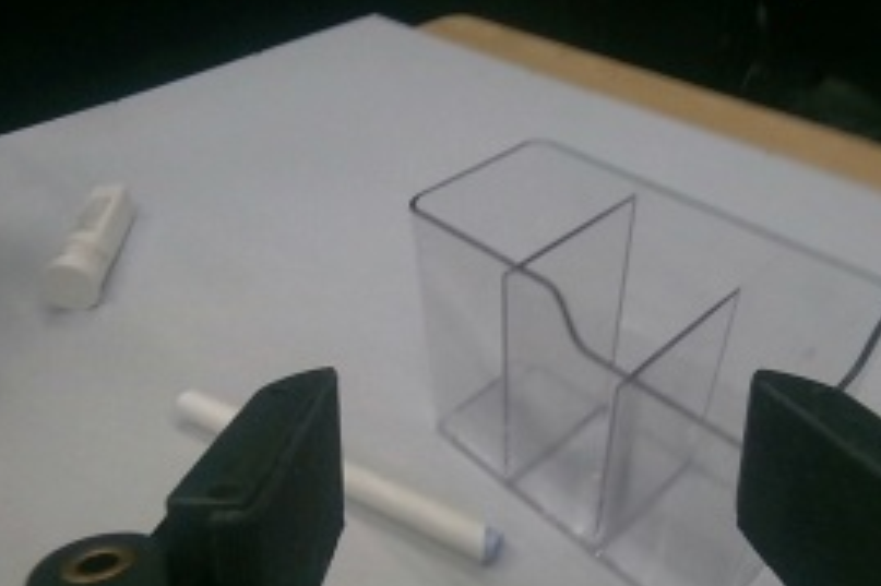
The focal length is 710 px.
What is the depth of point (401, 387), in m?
0.30
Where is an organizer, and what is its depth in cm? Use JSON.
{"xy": [617, 299], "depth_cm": 25.1}
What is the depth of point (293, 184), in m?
0.44
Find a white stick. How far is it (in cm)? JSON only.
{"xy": [473, 538], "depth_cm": 23.6}
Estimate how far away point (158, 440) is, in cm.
28.6
